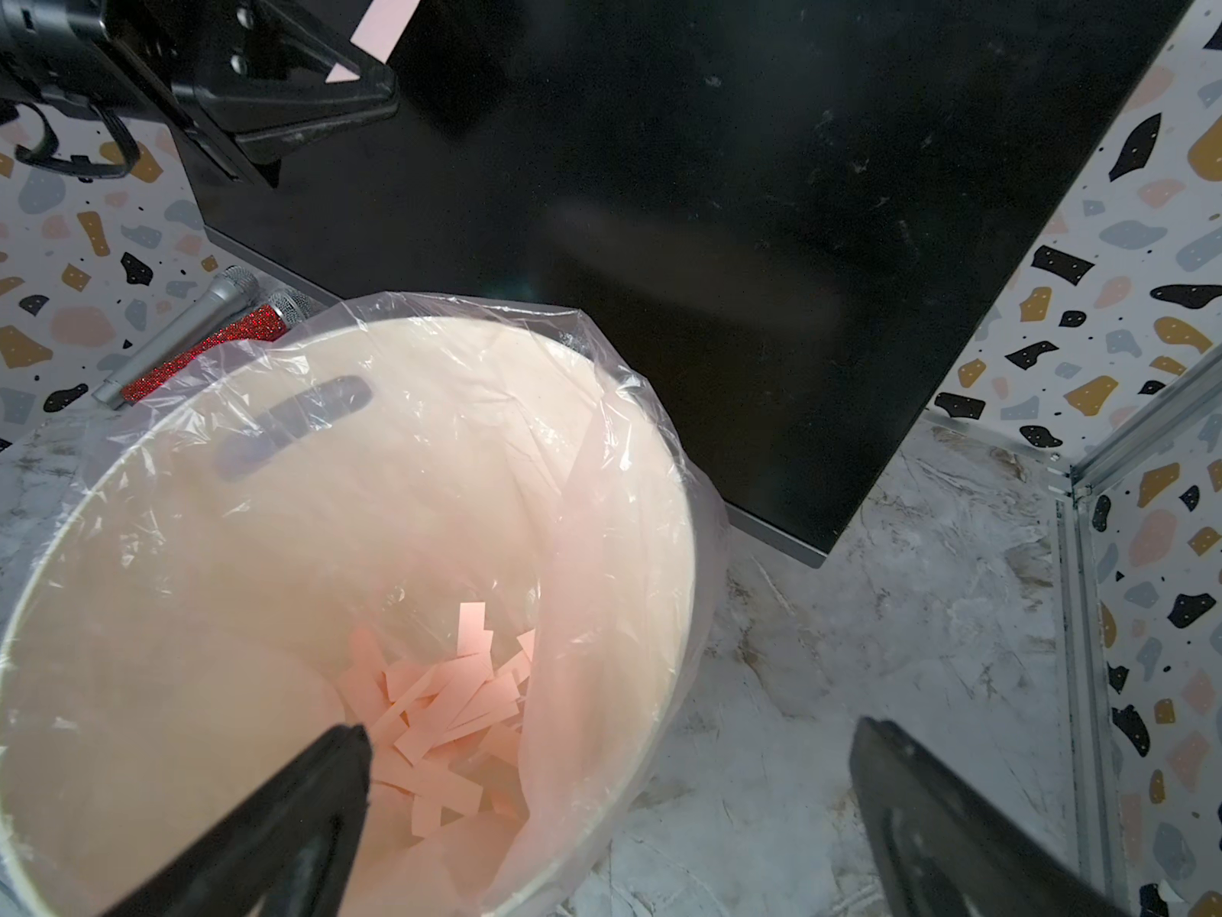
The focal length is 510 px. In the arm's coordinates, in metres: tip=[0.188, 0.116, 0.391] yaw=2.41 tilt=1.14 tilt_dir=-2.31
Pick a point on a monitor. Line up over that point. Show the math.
Monitor: at (685, 200)
Going straight down, the gripper lands at: (609, 807)
Error right in the picture ~ 0.031 m
Error up in the picture ~ 0.225 m
Picture right, in the arm's axes = (cos(yaw), sin(yaw)) = (cos(2.41), sin(2.41)) = (-0.744, 0.668)
Picture up, in the arm's axes = (-sin(yaw), cos(yaw)) = (-0.668, -0.744)
Move = error right * picture right + error up * picture up = 0.031 * (-0.744, 0.668) + 0.225 * (-0.668, -0.744) = (-0.173, -0.147) m
New position = tip + move = (0.188, 0.116) + (-0.173, -0.147) = (0.015, -0.031) m
Distance to move = sqrt((-0.173)**2 + (-0.147)**2) = 0.227 m
Lined up before moving (within 0.02 m)? 0.227 >= 0.02, so no
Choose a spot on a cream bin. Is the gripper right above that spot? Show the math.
Cream bin: at (131, 475)
Going straight down, the gripper lands at: (609, 807)
Error right in the picture ~ -0.215 m
Error up in the picture ~ 0.112 m
Picture right, in the arm's axes = (cos(yaw), sin(yaw)) = (cos(2.41), sin(2.41)) = (-0.744, 0.668)
Picture up, in the arm's axes = (-sin(yaw), cos(yaw)) = (-0.668, -0.744)
Move = error right * picture right + error up * picture up = -0.215 * (-0.744, 0.668) + 0.112 * (-0.668, -0.744) = (0.085, -0.227) m
New position = tip + move = (0.188, 0.116) + (0.085, -0.227) = (0.273, -0.111) m
Distance to move = sqrt(0.085**2 + (-0.227)**2) = 0.242 m
Lined up (within 0.02 m)? 0.242 >= 0.02, so no
